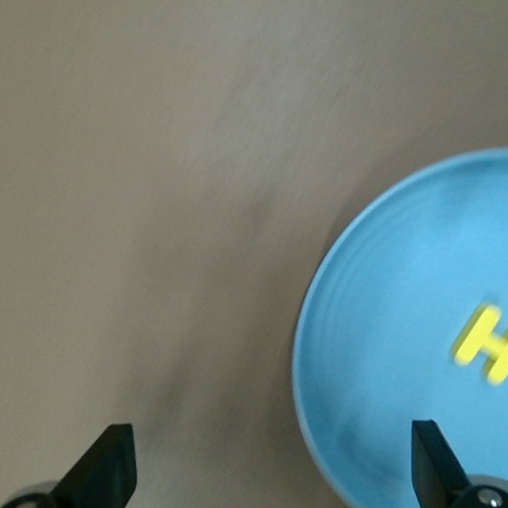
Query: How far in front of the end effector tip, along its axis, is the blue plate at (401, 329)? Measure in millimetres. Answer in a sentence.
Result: Along where the gripper points, the separation between its tips and the blue plate is 73 mm.
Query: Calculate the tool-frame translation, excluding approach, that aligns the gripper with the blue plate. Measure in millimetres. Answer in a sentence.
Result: In the wrist camera view, aligning the jaws with the blue plate takes a move of 60 mm to the right and 15 mm up.
